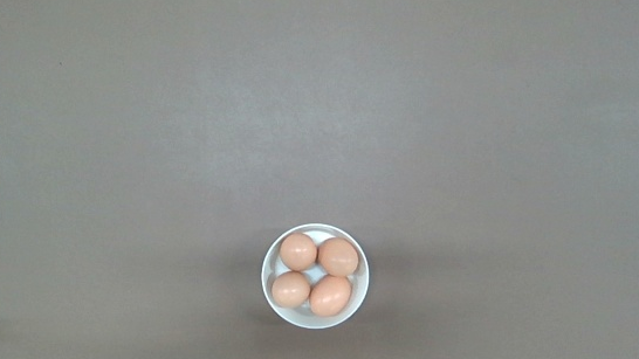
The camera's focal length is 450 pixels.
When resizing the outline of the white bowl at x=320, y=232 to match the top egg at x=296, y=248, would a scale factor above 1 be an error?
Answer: Yes
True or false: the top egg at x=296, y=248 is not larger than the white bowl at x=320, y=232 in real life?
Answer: True
